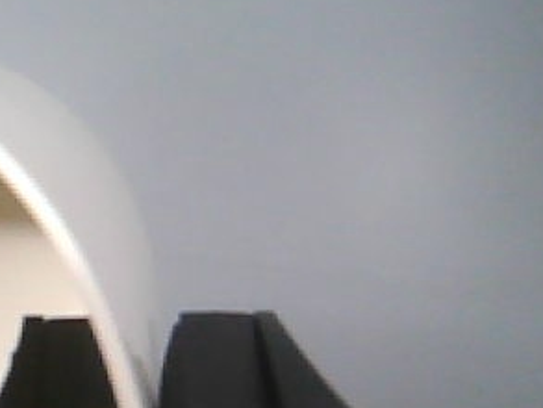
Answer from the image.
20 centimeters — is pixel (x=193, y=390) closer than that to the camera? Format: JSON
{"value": true}
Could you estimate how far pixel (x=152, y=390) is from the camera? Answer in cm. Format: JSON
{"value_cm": 10.1}
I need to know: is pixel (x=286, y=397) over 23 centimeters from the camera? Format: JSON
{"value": false}
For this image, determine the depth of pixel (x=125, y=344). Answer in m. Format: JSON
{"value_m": 0.096}
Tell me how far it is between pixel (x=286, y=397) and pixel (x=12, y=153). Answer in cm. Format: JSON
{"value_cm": 3.9}
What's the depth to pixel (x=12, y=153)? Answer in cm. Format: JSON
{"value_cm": 9.8}
